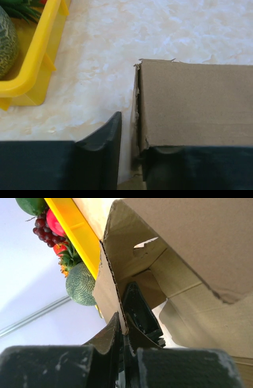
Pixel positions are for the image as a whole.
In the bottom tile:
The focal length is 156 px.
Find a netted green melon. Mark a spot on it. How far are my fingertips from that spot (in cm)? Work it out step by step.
Where the fingertips would meet: pixel (122, 315), depth ≈ 14.9 cm
Netted green melon: pixel (81, 290), depth ≈ 37.5 cm
Ahead = object depth - fingertip depth = 37.5 - 14.9 = 22.6 cm
Right of the fingertips ≈ -10.6 cm
Down from the fingertips ≈ -3.0 cm
Total distance = sqrt(ahead^2 + right^2 + down^2) = sqrt(22.6^2 + (-10.6)^2 + (-3.0)^2) = 25.1 cm
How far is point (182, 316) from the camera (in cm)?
24.4
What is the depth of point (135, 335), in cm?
9.0
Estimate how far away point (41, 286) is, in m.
0.785
